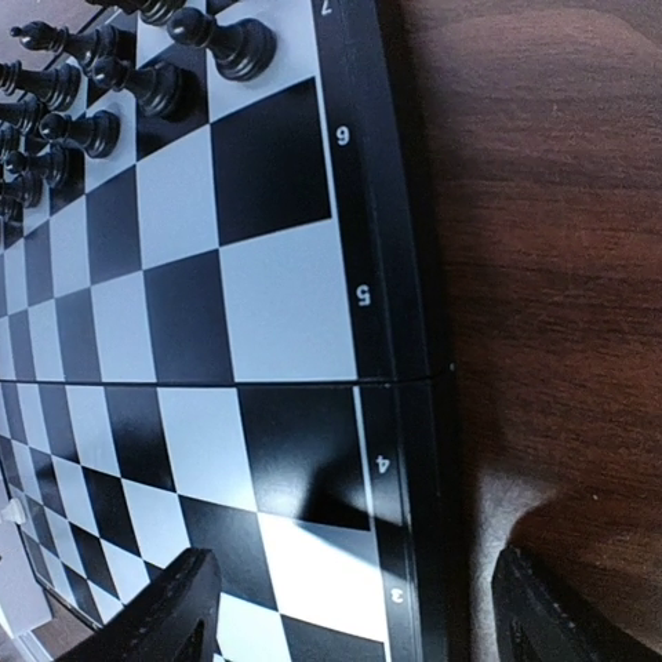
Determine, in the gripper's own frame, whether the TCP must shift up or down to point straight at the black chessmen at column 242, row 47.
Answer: up
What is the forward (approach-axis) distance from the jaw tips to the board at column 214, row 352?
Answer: roughly 3.5 cm
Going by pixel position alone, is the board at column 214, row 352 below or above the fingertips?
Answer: above
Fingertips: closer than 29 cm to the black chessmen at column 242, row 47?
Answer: yes
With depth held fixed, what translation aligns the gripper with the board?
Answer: left 3.4 cm / up 3.8 cm
